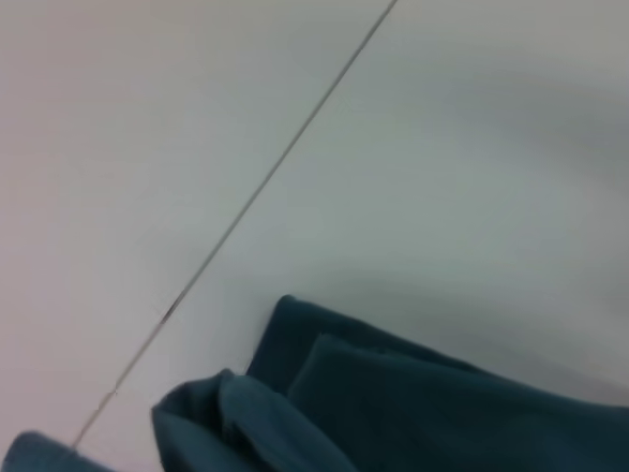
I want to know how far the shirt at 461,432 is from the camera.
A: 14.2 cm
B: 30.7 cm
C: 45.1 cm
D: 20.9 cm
B: 30.7 cm
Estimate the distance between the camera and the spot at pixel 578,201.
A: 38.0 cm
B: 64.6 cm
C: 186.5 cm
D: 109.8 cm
A: 38.0 cm
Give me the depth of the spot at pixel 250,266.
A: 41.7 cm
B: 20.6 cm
A: 41.7 cm
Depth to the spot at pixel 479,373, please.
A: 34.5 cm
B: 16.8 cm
A: 34.5 cm
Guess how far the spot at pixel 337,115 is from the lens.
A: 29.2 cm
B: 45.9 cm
B: 45.9 cm
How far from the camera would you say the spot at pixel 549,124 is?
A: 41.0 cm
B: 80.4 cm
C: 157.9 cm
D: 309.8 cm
A: 41.0 cm
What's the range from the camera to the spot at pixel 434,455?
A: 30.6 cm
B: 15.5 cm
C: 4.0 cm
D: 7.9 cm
A: 30.6 cm
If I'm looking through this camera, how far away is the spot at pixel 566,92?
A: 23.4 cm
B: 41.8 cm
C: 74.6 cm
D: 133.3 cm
B: 41.8 cm
